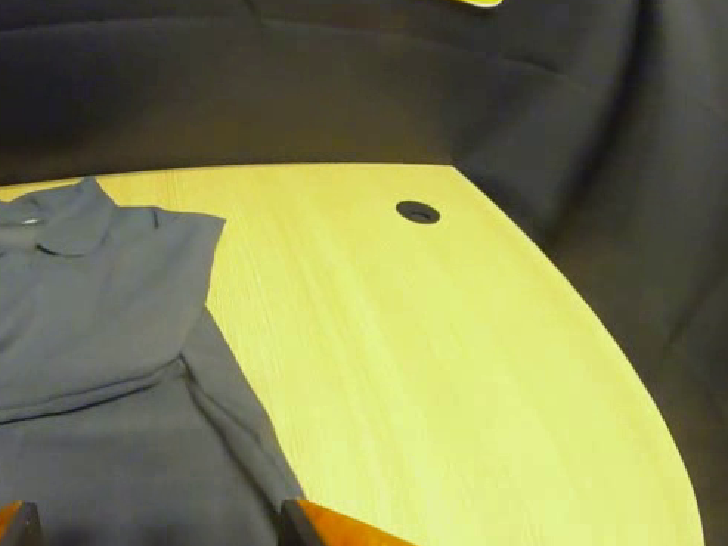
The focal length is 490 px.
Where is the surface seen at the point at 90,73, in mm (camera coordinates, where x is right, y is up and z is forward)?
(-255, 248, 394)

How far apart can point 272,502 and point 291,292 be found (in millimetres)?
219

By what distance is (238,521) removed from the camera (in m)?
0.233

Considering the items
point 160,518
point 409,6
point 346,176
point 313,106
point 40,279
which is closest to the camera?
point 160,518

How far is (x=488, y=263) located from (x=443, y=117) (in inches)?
9.60

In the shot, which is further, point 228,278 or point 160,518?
point 228,278

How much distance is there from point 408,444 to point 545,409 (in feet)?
0.451

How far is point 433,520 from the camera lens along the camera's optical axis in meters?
0.269

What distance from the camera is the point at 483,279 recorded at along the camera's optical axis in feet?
1.633

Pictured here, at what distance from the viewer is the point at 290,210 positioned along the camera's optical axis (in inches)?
21.04

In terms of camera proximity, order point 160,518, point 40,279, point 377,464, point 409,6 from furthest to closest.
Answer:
point 409,6, point 40,279, point 377,464, point 160,518

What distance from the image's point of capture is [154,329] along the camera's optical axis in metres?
0.319

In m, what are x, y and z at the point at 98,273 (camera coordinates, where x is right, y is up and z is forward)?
(-0.233, 0.002, 0.371)

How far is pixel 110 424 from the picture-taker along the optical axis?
0.261 metres

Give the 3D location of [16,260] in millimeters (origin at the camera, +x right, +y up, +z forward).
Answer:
(-329, 20, 366)

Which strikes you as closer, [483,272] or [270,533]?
[270,533]

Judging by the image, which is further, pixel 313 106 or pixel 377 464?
pixel 313 106

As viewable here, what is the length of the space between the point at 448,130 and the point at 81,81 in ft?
1.571

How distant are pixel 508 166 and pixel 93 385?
652mm

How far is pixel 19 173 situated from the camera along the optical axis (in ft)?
1.534

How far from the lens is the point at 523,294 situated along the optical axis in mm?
491

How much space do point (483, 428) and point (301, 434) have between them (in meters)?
0.141

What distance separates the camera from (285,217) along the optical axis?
0.519 metres
